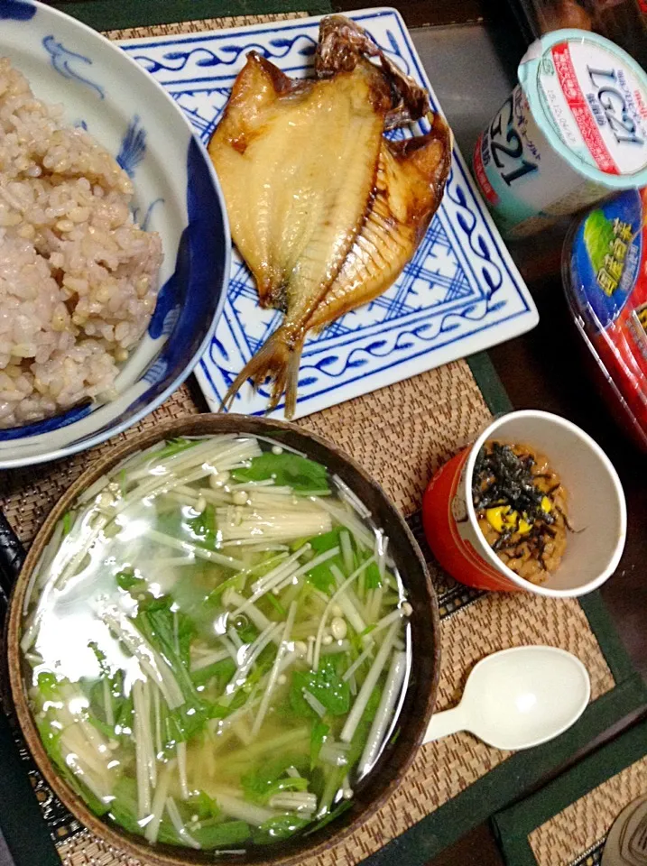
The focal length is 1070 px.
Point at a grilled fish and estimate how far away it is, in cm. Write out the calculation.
Pixel: (325, 188)
Opposite edges: (287, 416), (355, 26)
Size in the image = sqrt((355 - 287)**2 + (416 - 26)**2) = 396 px
Real size ~ 16.3 cm
Depth = focal length * real size / size in the image = 1070 * 16.3 / 396 = 44.0 cm
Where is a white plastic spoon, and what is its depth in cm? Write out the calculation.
Pixel: (519, 699)
Opposite edges: (427, 730), (587, 674)
Size in the image = sqrt((587 - 427)**2 + (730 - 674)**2) = 170 px
Real size ~ 6.9 cm
Depth = focal length * real size / size in the image = 1070 * 6.9 / 170 = 43.4 cm
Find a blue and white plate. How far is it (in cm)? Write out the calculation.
Pixel: (421, 298)
Opposite edges: (212, 34), (432, 366)
Size in the image = sqrt((432 - 212)**2 + (366 - 34)**2) = 398 px
Real size ~ 17.0 cm
Depth = focal length * real size / size in the image = 1070 * 17.0 / 398 = 45.7 cm
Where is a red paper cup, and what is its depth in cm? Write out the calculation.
Pixel: (581, 499)
Opposite edges: (424, 522), (623, 499)
Size in the image = sqrt((623 - 424)**2 + (522 - 499)**2) = 200 px
Real size ~ 8.0 cm
Depth = focal length * real size / size in the image = 1070 * 8.0 / 200 = 42.8 cm
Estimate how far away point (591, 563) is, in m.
0.431
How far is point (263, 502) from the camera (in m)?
0.405
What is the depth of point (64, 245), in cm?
35.7
